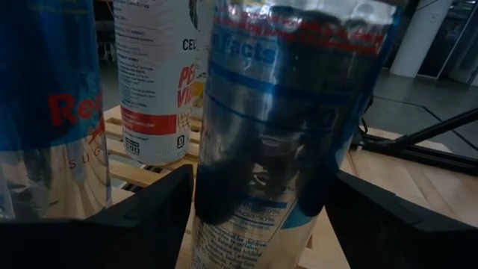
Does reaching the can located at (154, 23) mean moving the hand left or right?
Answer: Left.
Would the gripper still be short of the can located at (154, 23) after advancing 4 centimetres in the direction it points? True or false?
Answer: True.
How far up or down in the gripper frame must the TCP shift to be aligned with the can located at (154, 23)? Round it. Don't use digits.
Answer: Seven centimetres up.
